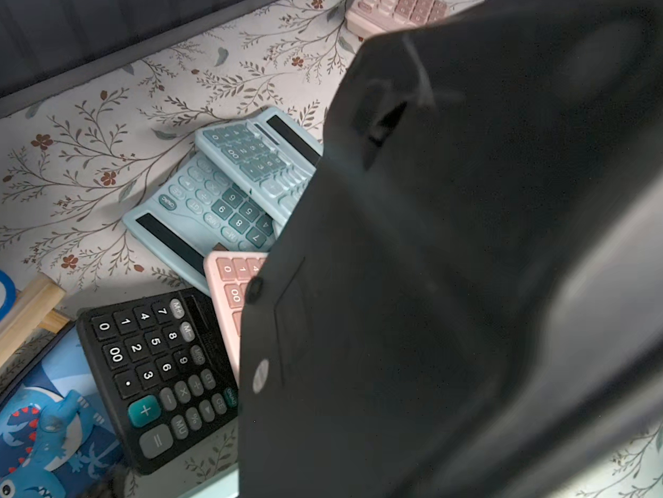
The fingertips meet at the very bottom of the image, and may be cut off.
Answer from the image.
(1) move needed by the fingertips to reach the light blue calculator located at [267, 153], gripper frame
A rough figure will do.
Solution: Left 1 centimeter; up 4 centimeters; forward 31 centimeters.
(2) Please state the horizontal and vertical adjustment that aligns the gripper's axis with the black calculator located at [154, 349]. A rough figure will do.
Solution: Go 10 centimeters to the left and 8 centimeters down.
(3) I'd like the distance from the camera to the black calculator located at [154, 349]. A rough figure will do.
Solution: Around 28 centimeters.
